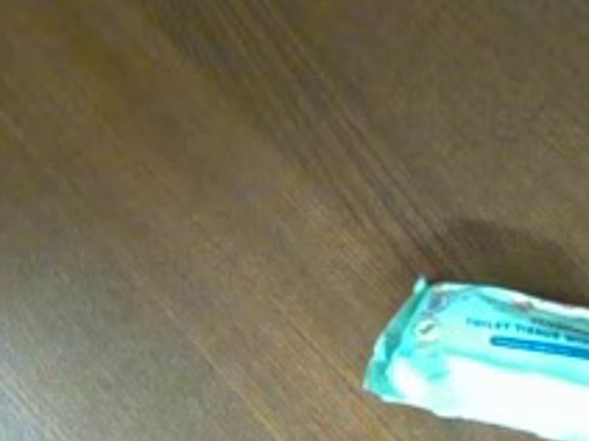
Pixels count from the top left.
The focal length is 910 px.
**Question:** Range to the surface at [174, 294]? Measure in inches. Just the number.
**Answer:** 18.3

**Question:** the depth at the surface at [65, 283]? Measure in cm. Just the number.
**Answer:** 47.5

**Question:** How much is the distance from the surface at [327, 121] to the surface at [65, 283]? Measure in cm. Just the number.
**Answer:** 16.1

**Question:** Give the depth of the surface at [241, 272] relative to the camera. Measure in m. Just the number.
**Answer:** 0.464

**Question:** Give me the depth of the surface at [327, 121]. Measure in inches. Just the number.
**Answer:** 19.0

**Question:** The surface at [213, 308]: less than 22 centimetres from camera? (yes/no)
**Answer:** No

